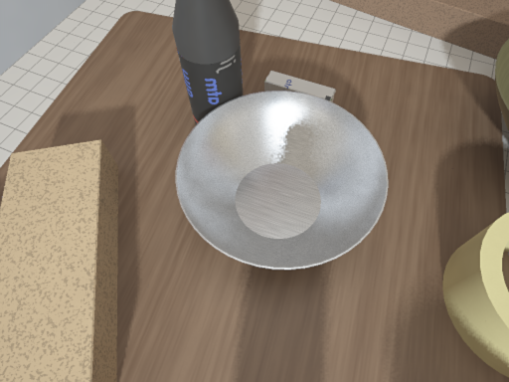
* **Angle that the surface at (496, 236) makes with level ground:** 0 deg
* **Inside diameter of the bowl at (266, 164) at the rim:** 14.0 cm
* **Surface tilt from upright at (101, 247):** 1 deg
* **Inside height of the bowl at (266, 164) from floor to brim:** 4.5 cm
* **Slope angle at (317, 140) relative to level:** 48 deg
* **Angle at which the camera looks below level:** 60 deg
